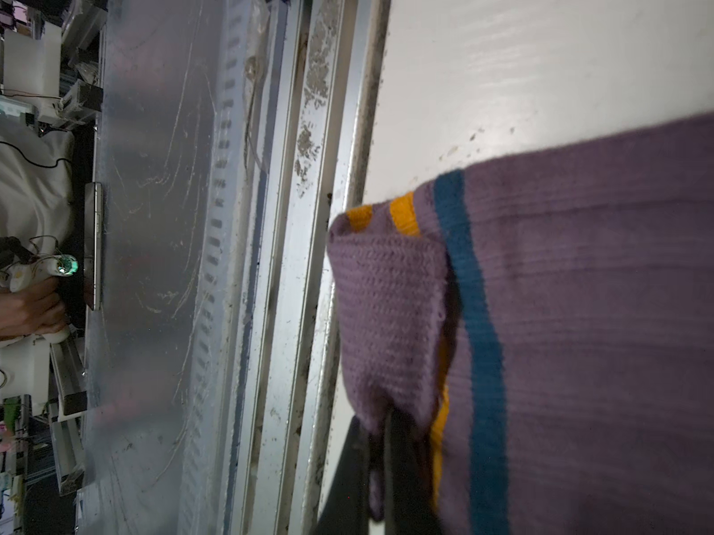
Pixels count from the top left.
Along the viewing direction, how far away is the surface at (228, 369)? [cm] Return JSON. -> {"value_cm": 18.3}
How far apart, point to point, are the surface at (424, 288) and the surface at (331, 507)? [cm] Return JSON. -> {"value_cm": 5.2}
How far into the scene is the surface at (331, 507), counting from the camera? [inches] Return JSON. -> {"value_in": 2.5}
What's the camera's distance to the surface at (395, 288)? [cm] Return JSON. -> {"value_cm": 8.6}
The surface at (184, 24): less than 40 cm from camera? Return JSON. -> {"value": true}
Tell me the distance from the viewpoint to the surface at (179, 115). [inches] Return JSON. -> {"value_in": 9.4}
